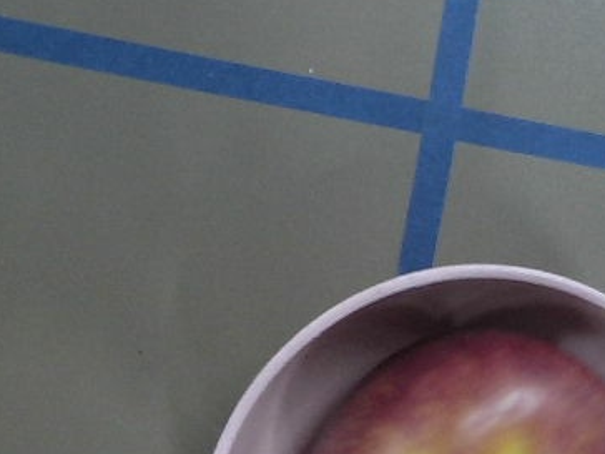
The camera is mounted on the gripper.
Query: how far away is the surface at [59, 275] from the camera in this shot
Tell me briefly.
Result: Close to 22.3 centimeters.
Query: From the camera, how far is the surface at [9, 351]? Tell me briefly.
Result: Approximately 22.3 centimeters.
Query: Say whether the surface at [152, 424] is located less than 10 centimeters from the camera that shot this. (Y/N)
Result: N.
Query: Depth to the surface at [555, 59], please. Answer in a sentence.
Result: I'd estimate 21.7 centimeters.
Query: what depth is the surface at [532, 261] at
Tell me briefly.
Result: Close to 21.7 centimeters.
